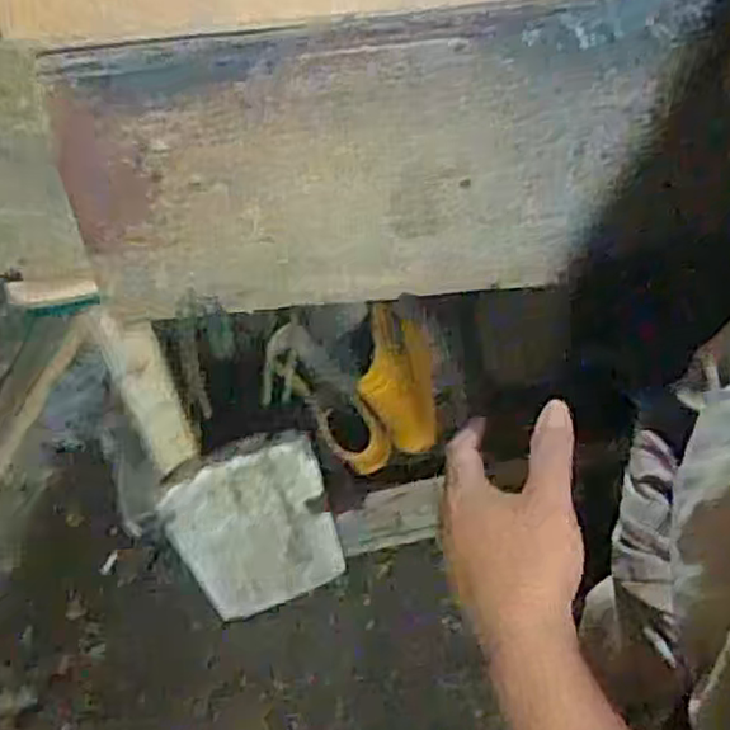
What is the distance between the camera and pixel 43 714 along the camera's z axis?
53.30 inches

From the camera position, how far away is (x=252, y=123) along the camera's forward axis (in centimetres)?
55.4

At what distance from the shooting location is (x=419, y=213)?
1.925 ft

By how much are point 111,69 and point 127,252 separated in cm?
12.3

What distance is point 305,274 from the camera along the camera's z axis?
0.615 m

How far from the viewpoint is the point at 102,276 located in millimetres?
617

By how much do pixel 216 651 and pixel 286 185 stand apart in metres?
0.961

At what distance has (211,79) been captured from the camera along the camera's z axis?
1.765ft

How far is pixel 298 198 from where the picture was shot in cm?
58.4

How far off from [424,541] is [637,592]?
928 mm

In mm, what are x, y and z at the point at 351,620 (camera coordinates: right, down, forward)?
(-23, 399, 1394)

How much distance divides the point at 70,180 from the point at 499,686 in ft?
1.311

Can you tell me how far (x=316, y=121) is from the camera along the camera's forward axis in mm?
553

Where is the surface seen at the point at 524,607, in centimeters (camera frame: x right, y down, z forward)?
(8.2, 12.6, 46.2)

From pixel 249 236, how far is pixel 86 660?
40.28 inches

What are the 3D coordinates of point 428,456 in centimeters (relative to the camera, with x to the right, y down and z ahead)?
(9.8, 14.4, 140.0)

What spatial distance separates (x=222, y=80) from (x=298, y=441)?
1.891 feet

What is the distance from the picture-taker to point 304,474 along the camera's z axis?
3.560ft
